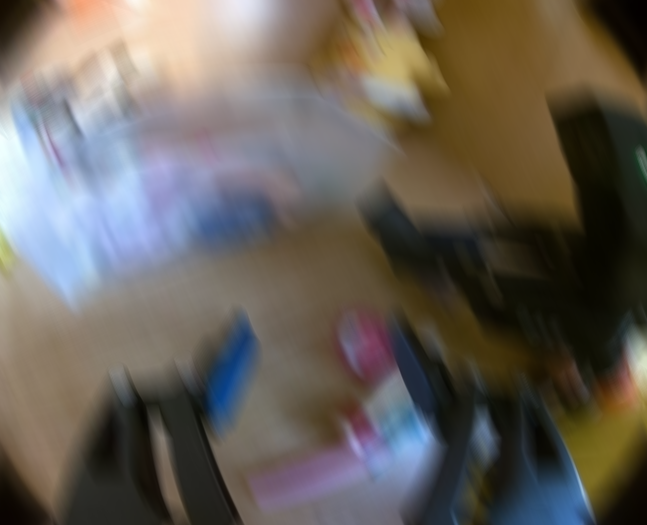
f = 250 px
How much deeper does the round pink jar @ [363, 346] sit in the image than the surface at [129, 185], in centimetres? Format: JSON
{"result_cm": 4.0}
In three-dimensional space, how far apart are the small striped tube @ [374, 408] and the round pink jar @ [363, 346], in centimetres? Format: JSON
{"result_cm": 3.5}
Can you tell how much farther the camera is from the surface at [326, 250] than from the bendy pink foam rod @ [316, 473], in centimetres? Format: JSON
{"result_cm": 9.2}
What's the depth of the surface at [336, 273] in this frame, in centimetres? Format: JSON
{"result_cm": 16.8}
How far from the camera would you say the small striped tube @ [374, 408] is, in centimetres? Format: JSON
{"result_cm": 10.4}
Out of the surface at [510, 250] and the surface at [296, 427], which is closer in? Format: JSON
{"result": "surface at [296, 427]"}
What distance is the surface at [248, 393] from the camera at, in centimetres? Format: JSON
{"result_cm": 11.3}
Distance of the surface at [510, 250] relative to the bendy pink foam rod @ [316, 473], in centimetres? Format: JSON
{"result_cm": 17.0}
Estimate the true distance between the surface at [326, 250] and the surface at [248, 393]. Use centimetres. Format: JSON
{"result_cm": 10.9}
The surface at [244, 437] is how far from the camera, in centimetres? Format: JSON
{"result_cm": 9.8}
